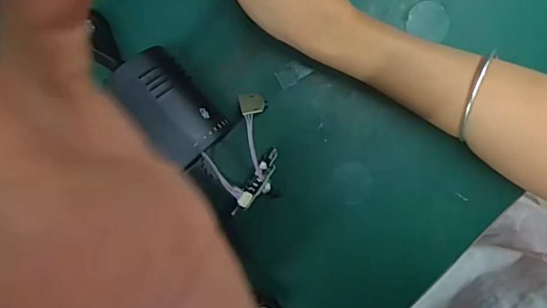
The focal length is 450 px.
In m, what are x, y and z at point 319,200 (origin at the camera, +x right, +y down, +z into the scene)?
(0.033, 0.033, 0.315)

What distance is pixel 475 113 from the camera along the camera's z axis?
0.849 feet

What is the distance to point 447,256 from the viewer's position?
1.058 ft

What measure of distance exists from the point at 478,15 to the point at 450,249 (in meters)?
0.165

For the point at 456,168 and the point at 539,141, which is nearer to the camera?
the point at 539,141

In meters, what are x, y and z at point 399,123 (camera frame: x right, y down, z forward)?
(0.089, -0.021, 0.313)

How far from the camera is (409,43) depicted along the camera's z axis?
26.4 centimetres

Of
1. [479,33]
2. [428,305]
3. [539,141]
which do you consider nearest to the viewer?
[539,141]

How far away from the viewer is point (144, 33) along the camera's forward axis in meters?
0.308

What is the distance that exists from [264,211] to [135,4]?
0.160 meters

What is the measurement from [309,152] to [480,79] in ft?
0.381

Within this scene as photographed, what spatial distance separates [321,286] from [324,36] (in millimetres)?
171

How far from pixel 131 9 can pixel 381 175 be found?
202mm

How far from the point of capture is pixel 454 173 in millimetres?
315

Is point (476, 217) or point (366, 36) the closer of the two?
point (366, 36)

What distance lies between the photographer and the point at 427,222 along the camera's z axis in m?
0.323

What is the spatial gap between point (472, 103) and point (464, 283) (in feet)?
0.523

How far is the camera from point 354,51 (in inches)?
10.32

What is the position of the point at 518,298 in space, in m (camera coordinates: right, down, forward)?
(0.159, 0.094, 0.278)

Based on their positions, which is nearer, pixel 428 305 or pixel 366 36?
pixel 366 36

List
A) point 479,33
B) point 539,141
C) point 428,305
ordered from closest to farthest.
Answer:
1. point 539,141
2. point 479,33
3. point 428,305

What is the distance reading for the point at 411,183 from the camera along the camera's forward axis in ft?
1.052

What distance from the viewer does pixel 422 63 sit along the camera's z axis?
0.858ft
